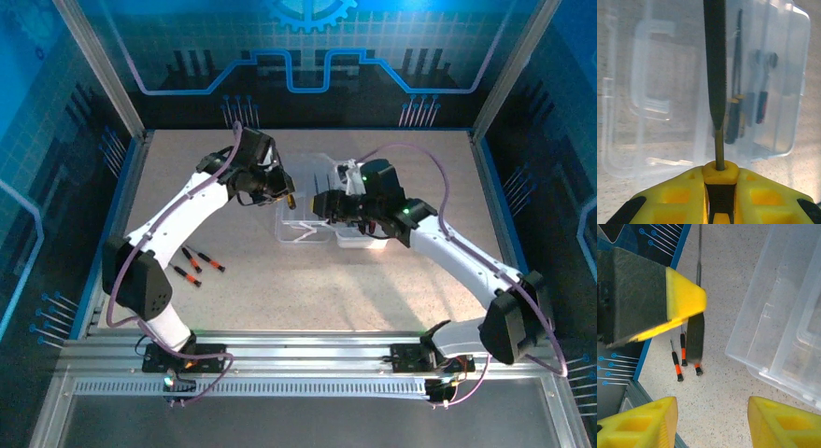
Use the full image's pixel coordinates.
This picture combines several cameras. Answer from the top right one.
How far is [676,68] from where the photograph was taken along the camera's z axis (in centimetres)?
28.1

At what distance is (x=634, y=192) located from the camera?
0.28 metres

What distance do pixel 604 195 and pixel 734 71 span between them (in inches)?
11.01

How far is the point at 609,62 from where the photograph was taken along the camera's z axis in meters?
0.23

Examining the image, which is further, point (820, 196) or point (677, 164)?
point (820, 196)

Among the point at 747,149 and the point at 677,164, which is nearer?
the point at 677,164

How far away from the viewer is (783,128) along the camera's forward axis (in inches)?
14.50

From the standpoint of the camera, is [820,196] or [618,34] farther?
[820,196]

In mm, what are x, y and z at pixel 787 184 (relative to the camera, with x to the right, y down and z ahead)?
(215, 200, 484)

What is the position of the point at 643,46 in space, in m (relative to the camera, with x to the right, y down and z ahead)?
(-0.090, -0.089, 0.252)

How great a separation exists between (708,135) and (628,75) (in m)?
0.16

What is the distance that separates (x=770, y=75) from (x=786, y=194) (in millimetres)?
359

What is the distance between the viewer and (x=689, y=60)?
0.949 ft

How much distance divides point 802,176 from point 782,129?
244 millimetres

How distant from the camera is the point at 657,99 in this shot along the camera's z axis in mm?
272

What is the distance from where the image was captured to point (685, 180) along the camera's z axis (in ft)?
0.25

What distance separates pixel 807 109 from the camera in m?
0.48
